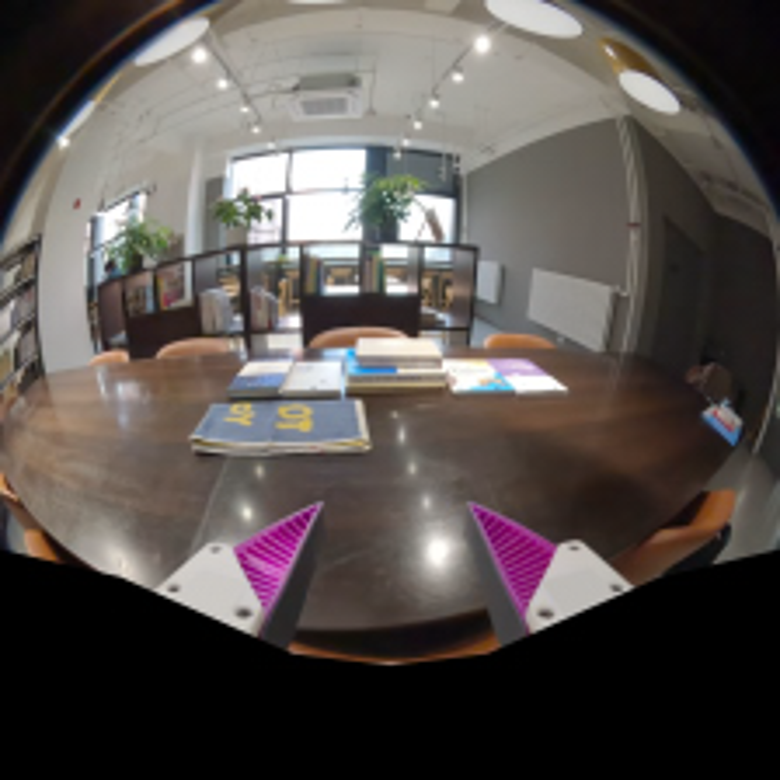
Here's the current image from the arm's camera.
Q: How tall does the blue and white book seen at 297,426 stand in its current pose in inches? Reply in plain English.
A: Its top is 1.0 inches up.
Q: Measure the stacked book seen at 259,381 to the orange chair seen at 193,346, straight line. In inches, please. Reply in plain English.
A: Best guess: 24.3 inches.
